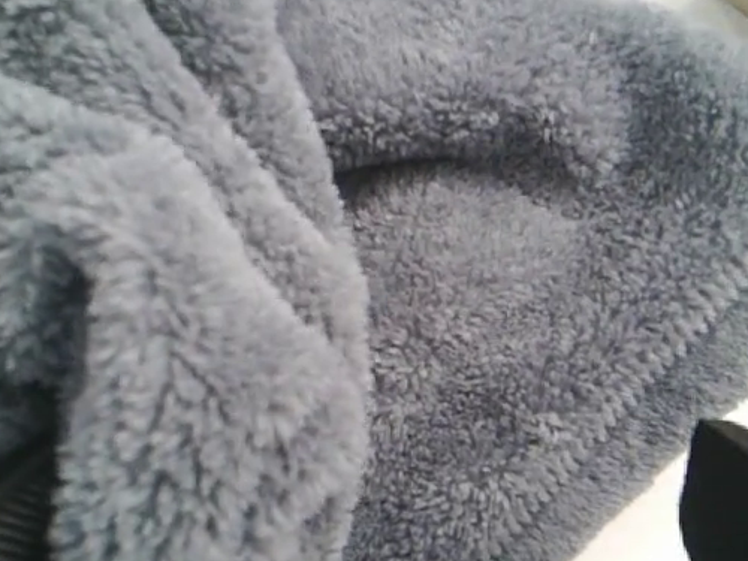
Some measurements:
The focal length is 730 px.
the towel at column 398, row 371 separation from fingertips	43 mm.
